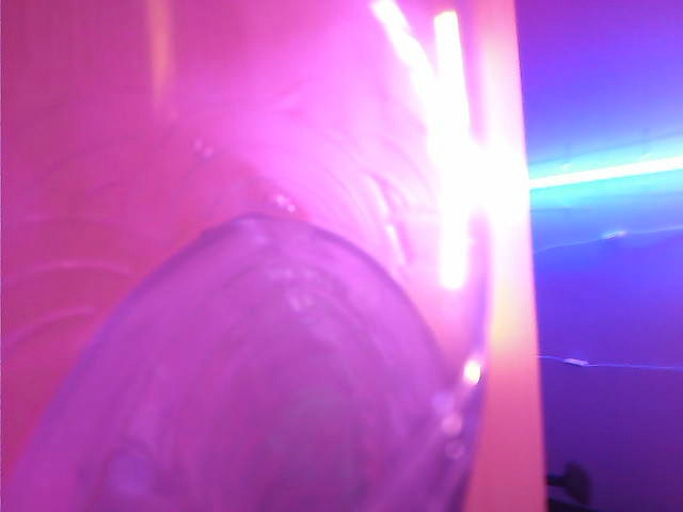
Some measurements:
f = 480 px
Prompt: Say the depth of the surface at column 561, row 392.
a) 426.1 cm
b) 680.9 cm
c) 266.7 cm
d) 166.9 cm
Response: d)

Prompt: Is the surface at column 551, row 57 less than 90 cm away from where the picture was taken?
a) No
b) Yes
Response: a)

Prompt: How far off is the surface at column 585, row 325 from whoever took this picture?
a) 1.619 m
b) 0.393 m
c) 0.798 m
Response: a)

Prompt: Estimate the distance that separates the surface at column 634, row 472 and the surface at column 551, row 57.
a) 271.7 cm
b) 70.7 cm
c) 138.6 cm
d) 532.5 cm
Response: c)

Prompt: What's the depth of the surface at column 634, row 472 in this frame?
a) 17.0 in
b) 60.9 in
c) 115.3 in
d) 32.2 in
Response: b)

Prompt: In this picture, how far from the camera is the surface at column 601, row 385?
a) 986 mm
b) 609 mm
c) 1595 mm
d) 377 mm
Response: c)

